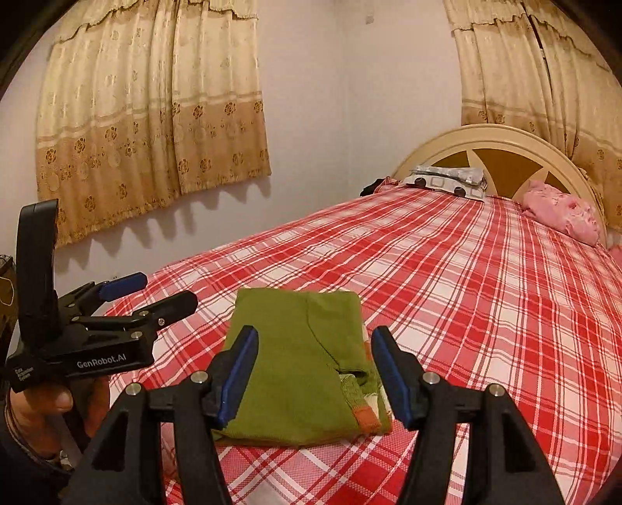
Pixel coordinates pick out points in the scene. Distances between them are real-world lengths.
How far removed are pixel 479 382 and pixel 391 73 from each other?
7.244 feet

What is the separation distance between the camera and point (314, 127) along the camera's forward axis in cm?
172.1

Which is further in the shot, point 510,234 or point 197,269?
point 510,234

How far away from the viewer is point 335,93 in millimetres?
1737

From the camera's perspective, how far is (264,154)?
4.681 ft

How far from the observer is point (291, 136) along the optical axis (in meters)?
1.607

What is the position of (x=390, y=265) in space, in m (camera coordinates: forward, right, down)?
(0.540, 0.178, -0.004)

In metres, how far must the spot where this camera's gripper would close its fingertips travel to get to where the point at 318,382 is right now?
0.115

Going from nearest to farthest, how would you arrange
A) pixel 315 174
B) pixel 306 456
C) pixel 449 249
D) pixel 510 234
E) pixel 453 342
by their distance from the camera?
pixel 306 456 → pixel 453 342 → pixel 449 249 → pixel 510 234 → pixel 315 174

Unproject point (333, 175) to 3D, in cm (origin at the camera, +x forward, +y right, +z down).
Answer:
(205.5, 17.5, -83.0)

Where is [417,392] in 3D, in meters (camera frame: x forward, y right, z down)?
(0.075, 0.039, 0.047)

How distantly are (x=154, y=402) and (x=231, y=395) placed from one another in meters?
0.032

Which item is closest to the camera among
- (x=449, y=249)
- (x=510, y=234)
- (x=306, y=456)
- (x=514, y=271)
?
(x=306, y=456)

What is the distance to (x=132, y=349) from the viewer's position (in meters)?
0.082

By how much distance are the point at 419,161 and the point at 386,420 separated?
6.249 ft

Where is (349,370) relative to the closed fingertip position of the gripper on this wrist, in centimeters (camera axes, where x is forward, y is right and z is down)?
(10.3, 3.6, 7.1)

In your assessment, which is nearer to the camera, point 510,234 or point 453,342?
point 453,342

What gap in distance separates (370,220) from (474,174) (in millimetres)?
1009

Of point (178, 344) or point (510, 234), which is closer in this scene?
point (178, 344)

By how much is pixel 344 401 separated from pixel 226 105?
154.1 centimetres

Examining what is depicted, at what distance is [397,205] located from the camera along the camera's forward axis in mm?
1012

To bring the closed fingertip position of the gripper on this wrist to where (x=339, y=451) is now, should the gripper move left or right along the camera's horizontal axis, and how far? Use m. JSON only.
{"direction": "right", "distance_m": 0.026}

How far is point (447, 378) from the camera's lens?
26.2cm

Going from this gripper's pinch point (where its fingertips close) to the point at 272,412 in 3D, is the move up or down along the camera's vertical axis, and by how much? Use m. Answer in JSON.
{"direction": "down", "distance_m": 0.099}

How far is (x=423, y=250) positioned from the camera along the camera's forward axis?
0.599 metres

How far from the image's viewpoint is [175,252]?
4.203 ft

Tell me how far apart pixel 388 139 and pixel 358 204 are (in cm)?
117.9
